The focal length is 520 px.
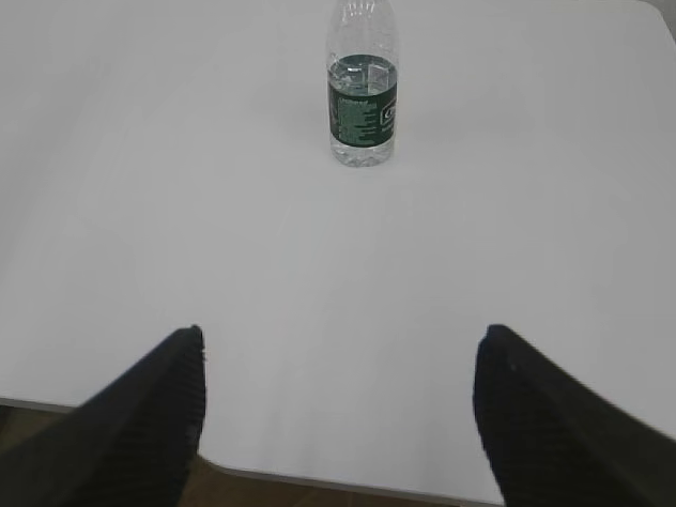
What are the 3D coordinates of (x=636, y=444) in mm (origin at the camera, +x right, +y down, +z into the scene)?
(41, 26, 73)

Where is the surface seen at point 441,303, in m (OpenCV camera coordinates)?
(0.076, 0.037, 0.387)

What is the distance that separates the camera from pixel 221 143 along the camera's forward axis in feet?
1.636

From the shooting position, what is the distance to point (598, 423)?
0.078 m

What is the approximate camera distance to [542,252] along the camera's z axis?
0.411 m

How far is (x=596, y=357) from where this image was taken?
1.172ft

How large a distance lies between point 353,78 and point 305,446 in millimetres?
270

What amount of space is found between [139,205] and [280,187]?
4.80 inches

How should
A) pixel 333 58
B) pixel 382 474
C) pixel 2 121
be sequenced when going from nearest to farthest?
pixel 382 474 < pixel 333 58 < pixel 2 121

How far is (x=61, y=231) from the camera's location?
1.445 feet

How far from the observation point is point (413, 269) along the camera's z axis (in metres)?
0.406

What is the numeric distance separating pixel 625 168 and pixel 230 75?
0.399m

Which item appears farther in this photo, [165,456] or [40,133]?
[40,133]

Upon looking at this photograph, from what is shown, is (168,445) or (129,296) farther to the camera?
(129,296)

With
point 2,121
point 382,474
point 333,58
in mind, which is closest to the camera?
point 382,474

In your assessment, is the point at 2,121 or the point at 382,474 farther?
the point at 2,121

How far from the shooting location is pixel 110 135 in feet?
1.673

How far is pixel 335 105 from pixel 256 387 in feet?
0.766

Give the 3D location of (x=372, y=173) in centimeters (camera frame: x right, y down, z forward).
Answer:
(3.1, -7.2, 47.0)

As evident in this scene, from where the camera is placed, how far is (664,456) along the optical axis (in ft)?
0.231

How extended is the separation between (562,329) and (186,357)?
32.8 cm

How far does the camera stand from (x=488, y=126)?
1.645ft

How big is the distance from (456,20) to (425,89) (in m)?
0.136
